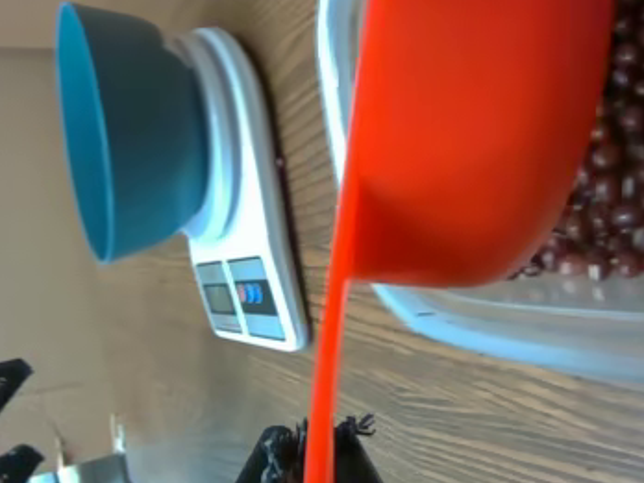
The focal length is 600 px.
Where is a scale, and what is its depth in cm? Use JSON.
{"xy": [241, 250], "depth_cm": 39.3}
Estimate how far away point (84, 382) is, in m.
1.101
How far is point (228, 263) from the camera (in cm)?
42.1
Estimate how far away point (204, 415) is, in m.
0.607
